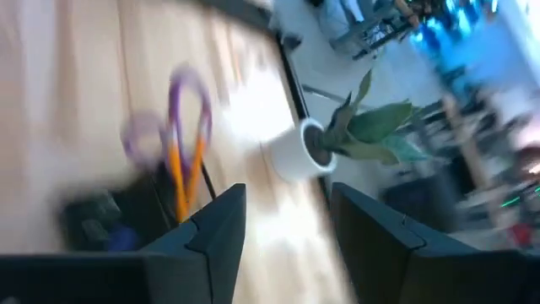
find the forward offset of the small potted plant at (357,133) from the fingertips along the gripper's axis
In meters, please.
About 0.291 m.
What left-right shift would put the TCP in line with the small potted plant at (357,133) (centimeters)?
For the small potted plant at (357,133): 11.8 cm to the right.
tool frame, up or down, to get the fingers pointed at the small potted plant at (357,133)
In the end effector's frame, the vertical direction toward the small potted plant at (357,133) is down.
